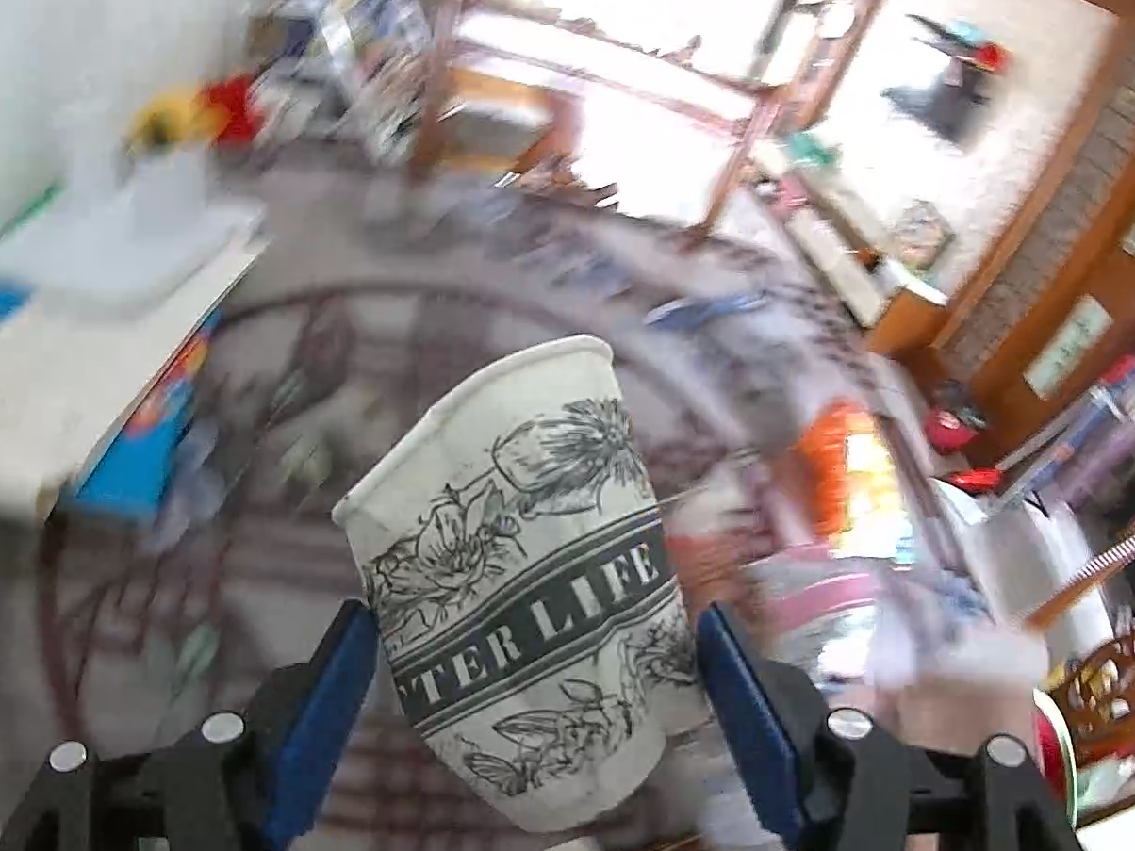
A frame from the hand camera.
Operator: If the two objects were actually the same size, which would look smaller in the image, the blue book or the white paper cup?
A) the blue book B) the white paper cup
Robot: A
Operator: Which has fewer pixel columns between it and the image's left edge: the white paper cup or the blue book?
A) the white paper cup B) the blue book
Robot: B
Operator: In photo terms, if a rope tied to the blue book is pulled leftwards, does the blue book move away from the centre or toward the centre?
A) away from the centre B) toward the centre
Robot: A
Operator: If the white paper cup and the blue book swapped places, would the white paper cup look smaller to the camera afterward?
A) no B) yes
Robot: B
